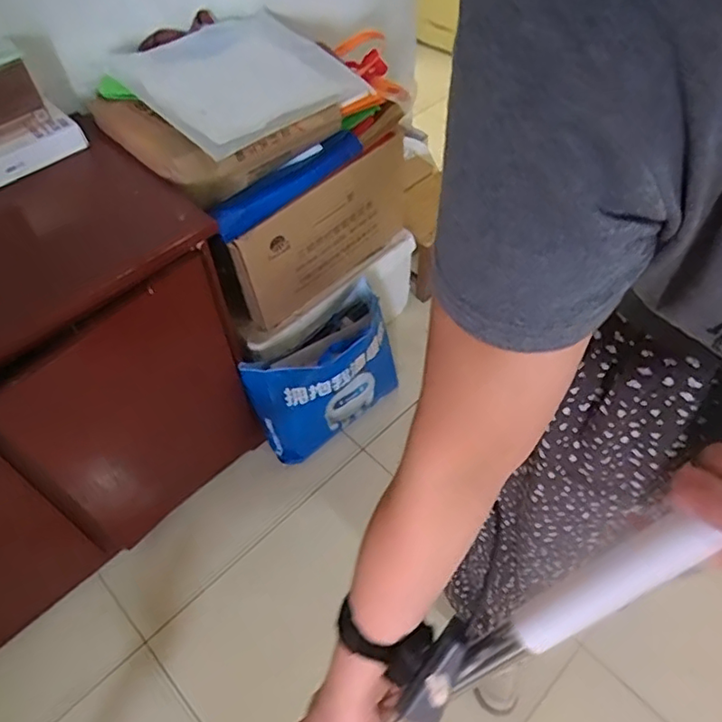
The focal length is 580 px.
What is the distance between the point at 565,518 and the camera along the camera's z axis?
2.121 feet

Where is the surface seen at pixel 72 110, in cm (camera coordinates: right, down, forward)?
(-57.6, -50.0, 116.8)

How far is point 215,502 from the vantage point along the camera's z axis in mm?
1328

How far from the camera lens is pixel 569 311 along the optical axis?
231mm

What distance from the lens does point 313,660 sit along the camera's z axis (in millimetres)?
1323

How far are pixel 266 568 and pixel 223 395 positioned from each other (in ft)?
1.33

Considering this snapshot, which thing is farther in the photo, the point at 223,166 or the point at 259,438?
the point at 259,438

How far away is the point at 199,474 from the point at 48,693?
0.49m

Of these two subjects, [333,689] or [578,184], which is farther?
[333,689]

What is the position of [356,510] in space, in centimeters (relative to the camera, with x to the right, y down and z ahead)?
(-1.2, 36.4, 142.0)

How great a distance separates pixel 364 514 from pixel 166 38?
1.14 meters

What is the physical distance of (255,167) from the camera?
3.495 ft

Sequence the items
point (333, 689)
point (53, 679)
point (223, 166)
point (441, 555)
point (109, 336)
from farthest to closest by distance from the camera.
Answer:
point (53, 679) → point (223, 166) → point (109, 336) → point (333, 689) → point (441, 555)

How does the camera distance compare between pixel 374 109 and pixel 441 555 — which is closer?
pixel 441 555

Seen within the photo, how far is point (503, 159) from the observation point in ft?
0.61

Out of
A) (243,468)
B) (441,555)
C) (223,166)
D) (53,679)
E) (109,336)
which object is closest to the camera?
(441,555)

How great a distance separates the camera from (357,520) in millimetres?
1419

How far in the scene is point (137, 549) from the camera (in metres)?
1.24

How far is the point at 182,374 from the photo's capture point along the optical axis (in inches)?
44.28

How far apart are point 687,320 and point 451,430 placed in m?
0.12

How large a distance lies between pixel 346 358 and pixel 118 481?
1.696 ft

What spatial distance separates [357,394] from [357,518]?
31.8 cm

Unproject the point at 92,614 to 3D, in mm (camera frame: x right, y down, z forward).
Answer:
(-542, 512, 1179)
